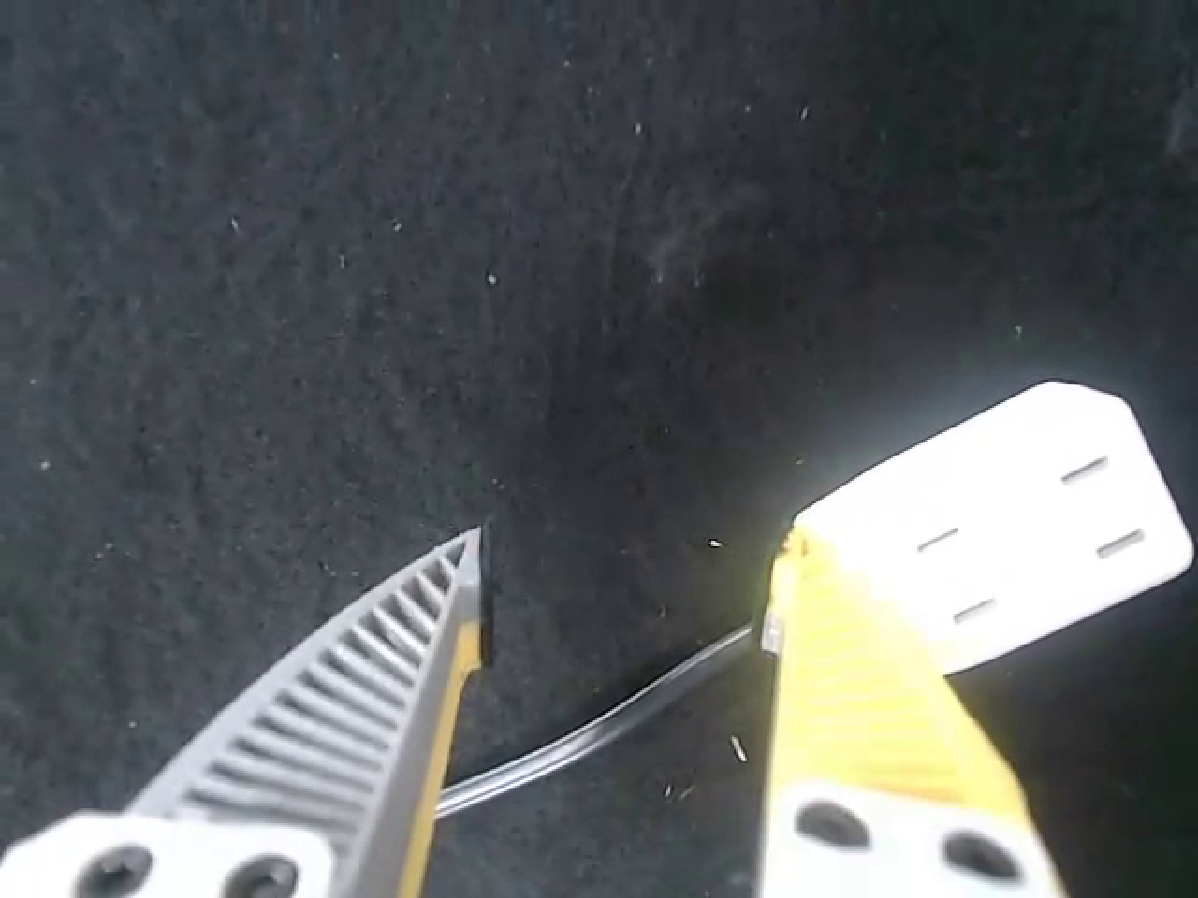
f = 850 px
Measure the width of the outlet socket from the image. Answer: 4.0 cm
